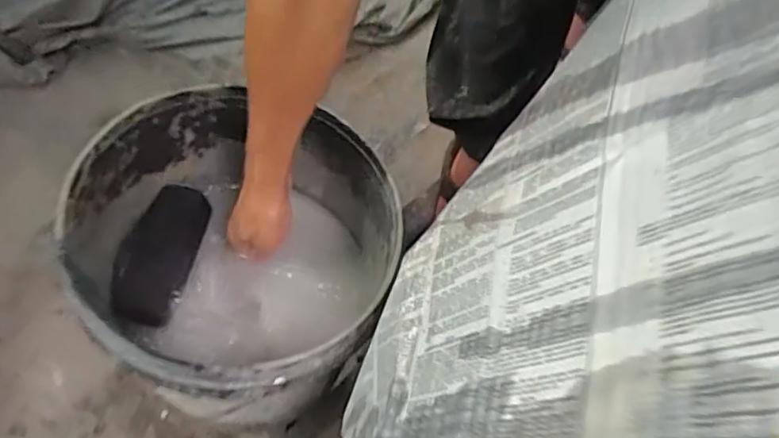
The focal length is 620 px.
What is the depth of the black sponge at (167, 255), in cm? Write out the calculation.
Edge pixels: (181, 185), (131, 322)
Actual span ≈ 15.8 cm
Span in the image = √((181 - 131)² + (322 - 185)²) = 146 px
Depth = focal length × actual span / span in the image = 620 × 15.8 / 146 = 67.1 cm
